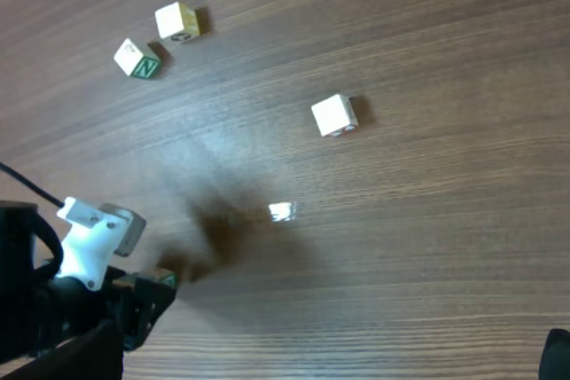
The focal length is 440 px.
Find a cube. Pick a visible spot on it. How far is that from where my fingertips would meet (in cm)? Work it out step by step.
Where the fingertips would meet: pixel (330, 350), depth ≈ 9.5 cm
Cube: pixel (333, 110), depth ≈ 40.3 cm
Ahead = object depth − fingertip depth = 40.3 − 9.5 = 30.8 cm
Right of the fingertips ≈ 0.2 cm
Down from the fingertips ≈ -10.9 cm
Distance = √(ahead² + right² + down²) = √(30.8² + 0.2² + (-10.9)²) = 32.7 cm
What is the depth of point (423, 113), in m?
0.41
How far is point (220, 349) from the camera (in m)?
0.49
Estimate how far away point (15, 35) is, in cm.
56.6
